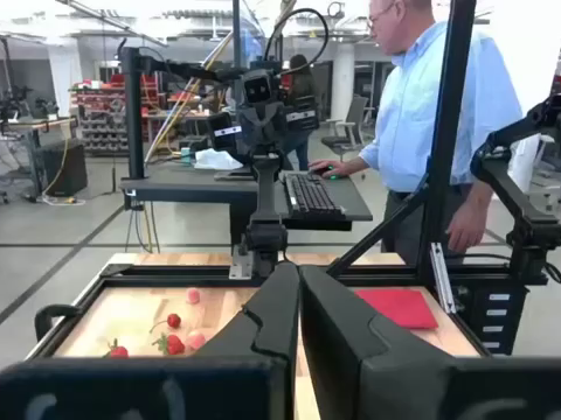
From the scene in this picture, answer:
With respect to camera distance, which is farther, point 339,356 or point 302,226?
point 302,226

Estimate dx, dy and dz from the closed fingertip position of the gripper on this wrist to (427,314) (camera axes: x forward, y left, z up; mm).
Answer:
(628, -277, -182)

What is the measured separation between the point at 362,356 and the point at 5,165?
5160 mm

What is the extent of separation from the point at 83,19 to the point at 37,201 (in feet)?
6.976

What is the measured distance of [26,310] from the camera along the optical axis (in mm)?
2099

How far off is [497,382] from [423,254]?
858mm

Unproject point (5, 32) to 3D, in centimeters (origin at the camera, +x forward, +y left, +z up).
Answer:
(399.4, 302.1, 195.7)

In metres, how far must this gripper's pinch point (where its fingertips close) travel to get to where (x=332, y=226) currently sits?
1.005

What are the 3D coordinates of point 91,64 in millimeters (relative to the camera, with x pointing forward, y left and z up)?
(4439, 2273, 1750)

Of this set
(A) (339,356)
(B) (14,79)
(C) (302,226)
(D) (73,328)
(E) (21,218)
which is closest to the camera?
(A) (339,356)

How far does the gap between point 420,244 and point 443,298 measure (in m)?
0.123

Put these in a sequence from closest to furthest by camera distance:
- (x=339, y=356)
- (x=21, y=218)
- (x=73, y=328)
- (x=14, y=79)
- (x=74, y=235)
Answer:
(x=339, y=356) → (x=73, y=328) → (x=74, y=235) → (x=21, y=218) → (x=14, y=79)

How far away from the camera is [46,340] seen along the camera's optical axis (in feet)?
2.120

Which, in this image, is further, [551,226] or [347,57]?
[347,57]

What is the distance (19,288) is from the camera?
2.313 m

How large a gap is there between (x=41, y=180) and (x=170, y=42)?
2173mm

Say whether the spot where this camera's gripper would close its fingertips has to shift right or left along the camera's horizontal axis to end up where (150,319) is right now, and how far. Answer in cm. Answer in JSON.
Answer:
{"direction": "left", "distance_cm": 26.1}

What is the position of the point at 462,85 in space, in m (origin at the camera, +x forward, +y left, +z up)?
(0.714, -0.336, 0.231)

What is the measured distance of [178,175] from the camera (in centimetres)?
124.4

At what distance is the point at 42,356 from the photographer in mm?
612

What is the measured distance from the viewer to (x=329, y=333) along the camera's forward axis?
0.074m

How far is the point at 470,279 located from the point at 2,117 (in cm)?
485.1

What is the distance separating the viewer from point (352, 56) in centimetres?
437.3

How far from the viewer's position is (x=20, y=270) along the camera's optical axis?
252.7 centimetres

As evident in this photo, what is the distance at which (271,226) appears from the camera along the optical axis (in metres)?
0.798

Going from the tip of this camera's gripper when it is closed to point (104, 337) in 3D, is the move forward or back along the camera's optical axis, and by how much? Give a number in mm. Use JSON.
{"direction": "forward", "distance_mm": 561}

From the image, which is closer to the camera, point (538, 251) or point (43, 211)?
point (538, 251)
